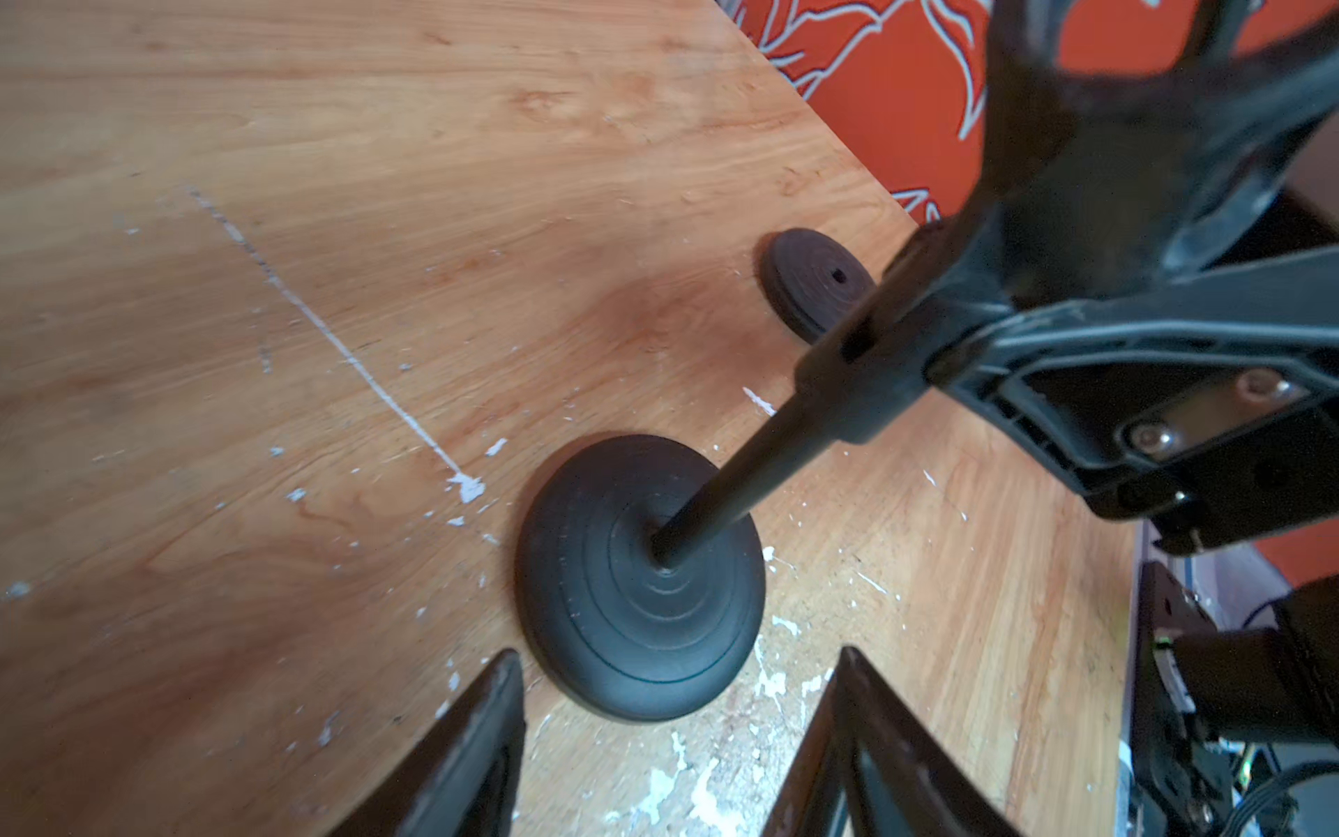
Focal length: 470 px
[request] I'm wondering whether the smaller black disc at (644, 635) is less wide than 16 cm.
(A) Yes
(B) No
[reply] (A) Yes
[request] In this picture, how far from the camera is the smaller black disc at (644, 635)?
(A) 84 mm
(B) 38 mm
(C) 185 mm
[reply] (C) 185 mm
